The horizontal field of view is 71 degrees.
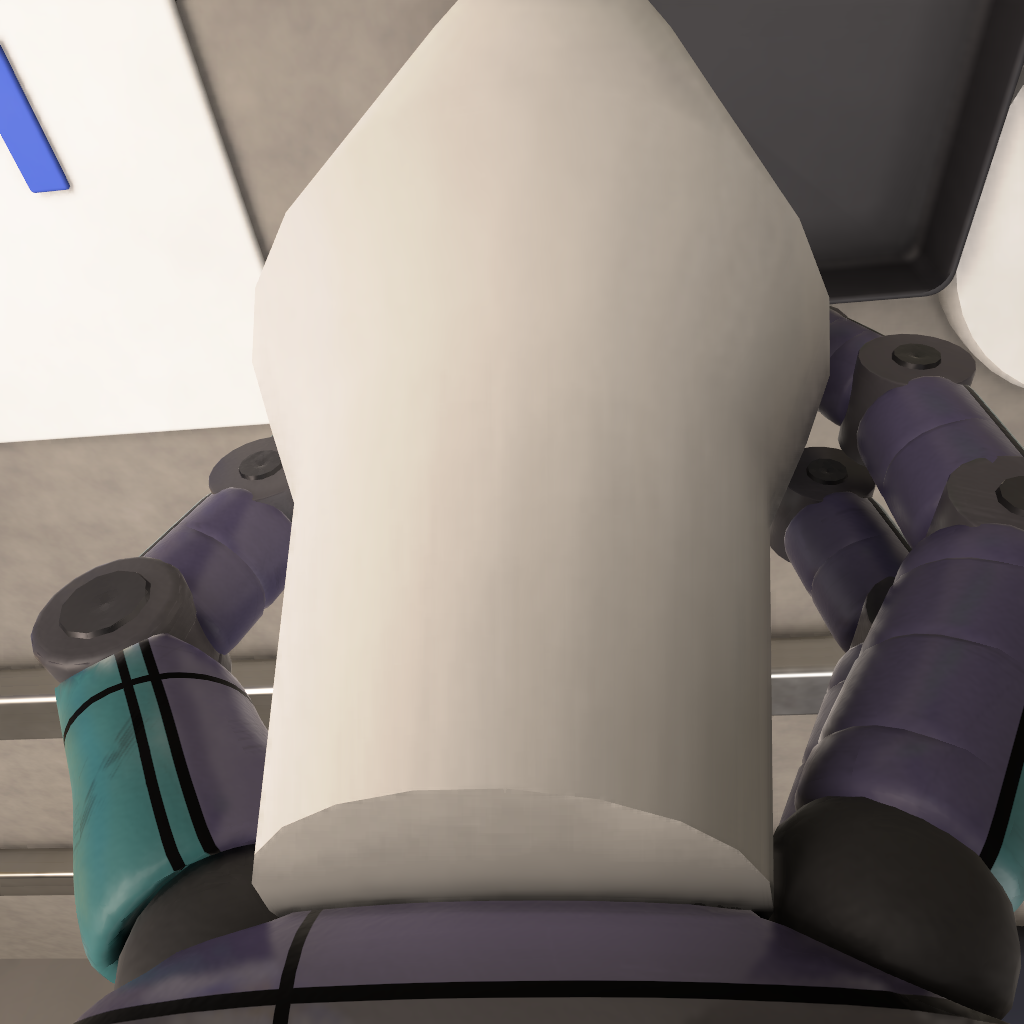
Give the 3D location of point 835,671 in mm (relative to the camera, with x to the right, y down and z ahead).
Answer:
(30, 15, 67)

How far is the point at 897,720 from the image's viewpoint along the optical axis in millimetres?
42

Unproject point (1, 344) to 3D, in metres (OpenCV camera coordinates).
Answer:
(-0.219, -0.072, 0.306)

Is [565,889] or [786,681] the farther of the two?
[786,681]

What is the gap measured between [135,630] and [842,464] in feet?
0.249

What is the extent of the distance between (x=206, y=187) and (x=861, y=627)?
273 mm

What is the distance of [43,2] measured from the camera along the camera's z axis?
223 millimetres

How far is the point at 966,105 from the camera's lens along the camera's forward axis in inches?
9.21

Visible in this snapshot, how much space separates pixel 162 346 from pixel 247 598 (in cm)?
27.4

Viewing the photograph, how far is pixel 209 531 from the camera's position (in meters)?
0.073

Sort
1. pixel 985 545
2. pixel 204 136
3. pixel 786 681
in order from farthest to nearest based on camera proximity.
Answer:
pixel 786 681 → pixel 204 136 → pixel 985 545

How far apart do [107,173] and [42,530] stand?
0.218 metres

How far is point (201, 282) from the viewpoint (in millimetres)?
285

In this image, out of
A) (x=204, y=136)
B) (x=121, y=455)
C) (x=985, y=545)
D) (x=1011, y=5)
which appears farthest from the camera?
(x=121, y=455)

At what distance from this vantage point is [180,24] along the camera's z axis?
0.748 ft

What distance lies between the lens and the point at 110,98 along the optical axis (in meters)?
0.241

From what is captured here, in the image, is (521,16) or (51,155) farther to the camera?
(51,155)

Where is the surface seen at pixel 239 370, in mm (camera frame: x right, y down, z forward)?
(-119, -62, 311)

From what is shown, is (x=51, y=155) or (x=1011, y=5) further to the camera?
(x=51, y=155)

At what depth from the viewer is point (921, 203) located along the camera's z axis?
0.850ft

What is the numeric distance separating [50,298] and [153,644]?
0.296 metres

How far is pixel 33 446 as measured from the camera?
0.350 metres

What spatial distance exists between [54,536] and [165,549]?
1.276ft
